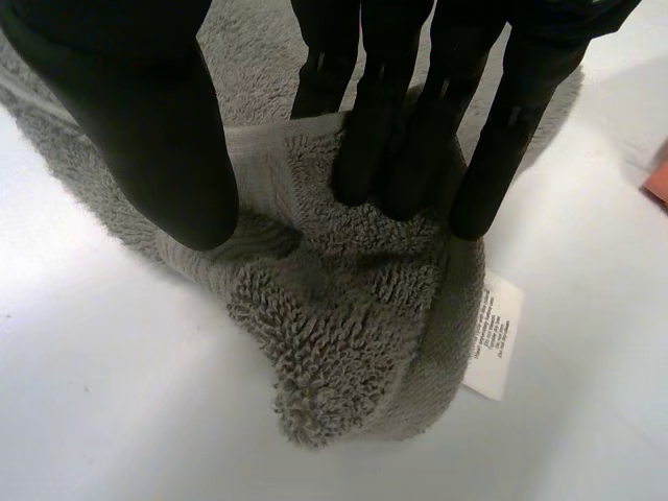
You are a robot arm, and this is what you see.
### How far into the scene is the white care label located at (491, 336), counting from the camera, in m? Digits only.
0.165

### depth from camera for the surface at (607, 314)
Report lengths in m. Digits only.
0.182

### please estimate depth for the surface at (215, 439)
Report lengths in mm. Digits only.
133

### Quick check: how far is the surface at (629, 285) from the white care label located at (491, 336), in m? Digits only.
0.084

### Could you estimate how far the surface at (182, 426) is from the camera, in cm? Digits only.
13.3

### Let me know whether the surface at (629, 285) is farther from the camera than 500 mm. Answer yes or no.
no

